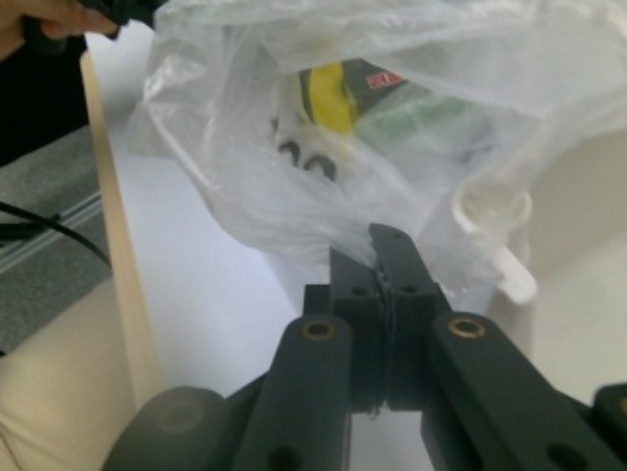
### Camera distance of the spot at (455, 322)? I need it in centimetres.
7.2 centimetres

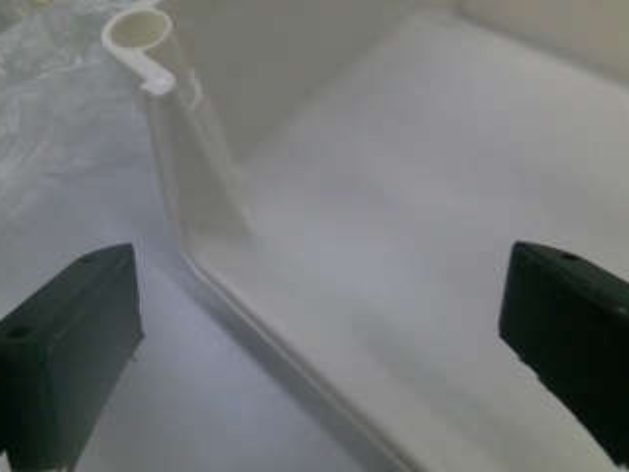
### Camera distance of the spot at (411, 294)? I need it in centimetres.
15.6 centimetres

